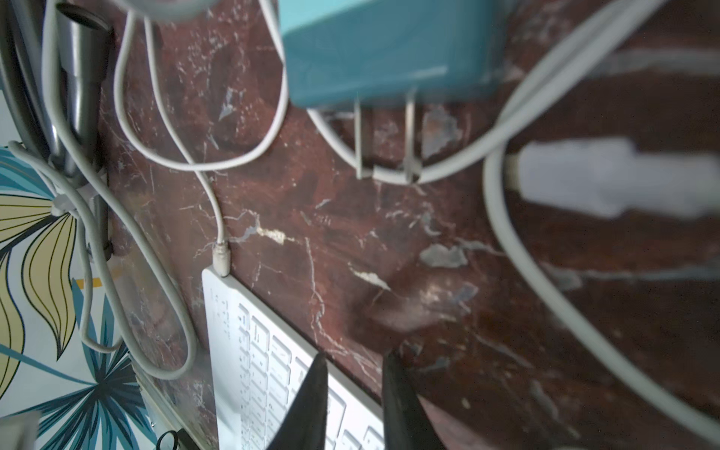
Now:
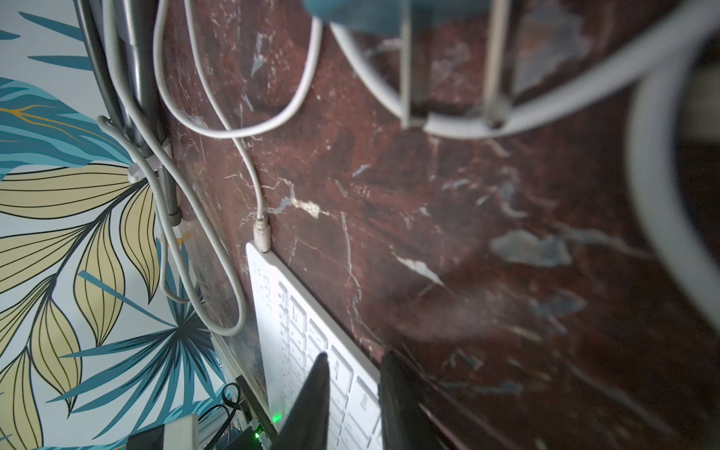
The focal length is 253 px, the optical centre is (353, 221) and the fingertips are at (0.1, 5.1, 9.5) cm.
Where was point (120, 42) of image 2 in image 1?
[60, 72]
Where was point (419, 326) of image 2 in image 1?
[374, 327]
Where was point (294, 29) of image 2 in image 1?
[264, 90]
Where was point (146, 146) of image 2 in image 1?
[79, 175]
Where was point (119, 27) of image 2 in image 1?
[62, 59]
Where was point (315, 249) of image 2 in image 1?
[280, 273]
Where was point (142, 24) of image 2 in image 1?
[90, 60]
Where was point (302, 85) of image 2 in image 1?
[270, 133]
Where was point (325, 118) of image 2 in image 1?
[291, 161]
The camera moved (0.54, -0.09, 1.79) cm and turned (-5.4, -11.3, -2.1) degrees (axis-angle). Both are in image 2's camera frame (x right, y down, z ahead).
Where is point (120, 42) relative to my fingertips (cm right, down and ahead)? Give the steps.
Same point in image 1: (60, 72)
Lens distortion: small
With the camera's turn undone = (60, 72) rotated by (5.4, 11.3, 2.1) degrees = (149, 60)
Shift in x = 149 - 120 = 29 px
Pixels from centre = 149 - 353 = -204 px
Depth = (focal length * move right - pixels from centre * move ahead) / shift = (253 * 0.54 - (-204) * 1.79) / 29 = (136.62 - (-365.16)) / 29 = 501.78 / 29 = 17.3 cm
Right of the camera ~ -16.0 cm
Down from the camera ~ -11.5 cm
Offset = (right, down, depth) - fingertips = (-16.0, -11.5, 17.3) - (0.1, 5.1, 9.5) = (-16.1, -16.6, 7.8) cm
Between the fingers? no
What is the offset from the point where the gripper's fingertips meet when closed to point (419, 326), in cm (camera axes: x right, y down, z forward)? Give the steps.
Same point in image 1: (374, 327)
Lens distortion: small
With the camera's turn undone = (374, 327) rotated by (5.4, 11.3, 2.1) degrees = (421, 305)
Shift in y = 305 - 326 = -21 px
Pixels from centre = 305 - 221 = 84 px
Depth = (focal length * move down - pixels from centre * move ahead) / shift = (253 * (-0.09) - 84 * 1.79) / (-21) = (-22.77 - 150.36) / (-21) = -173.13 / (-21) = 8.2 cm
Right of the camera ~ 2.1 cm
Down from the camera ~ 3.2 cm
Offset = (right, down, depth) - fingertips = (2.1, 3.2, 8.2) - (0.1, 5.1, 9.5) = (2.0, -1.9, -1.3) cm
Between the fingers? no
